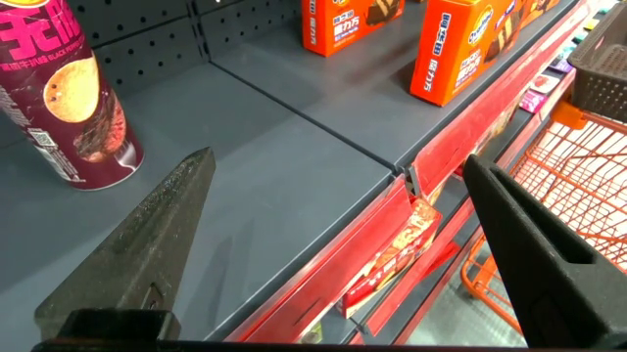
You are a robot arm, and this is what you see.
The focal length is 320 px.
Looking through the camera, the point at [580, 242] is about 82 mm away.
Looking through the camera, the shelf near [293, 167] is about 269 mm away.
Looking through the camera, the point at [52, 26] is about 190 mm away.
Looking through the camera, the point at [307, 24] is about 384 mm away.
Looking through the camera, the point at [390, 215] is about 259 mm away.
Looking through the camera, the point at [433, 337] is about 964 mm away.
